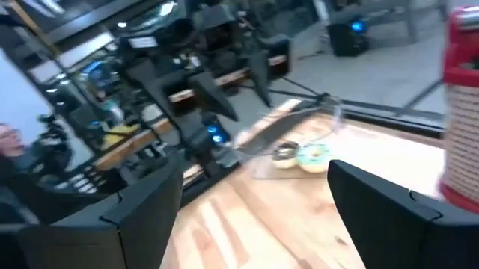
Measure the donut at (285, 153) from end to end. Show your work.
Physical size ≈ 6.1 cm
Endpoints: (272, 155), (296, 155)
Size in pixels = 296 − 272 = 24 px
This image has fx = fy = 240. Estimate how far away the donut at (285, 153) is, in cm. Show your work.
Depth = focal length × physical size / size in pixels = 240 × 6.1 / 24 = 61.0 cm
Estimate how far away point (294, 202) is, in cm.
49.4
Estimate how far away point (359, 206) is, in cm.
8.4
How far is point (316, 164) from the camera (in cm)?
51.7
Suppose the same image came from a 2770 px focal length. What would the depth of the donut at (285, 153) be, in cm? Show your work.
Depth = focal length × physical size / size in pixels = 2770 × 6.1 / 24 = 704.0 cm
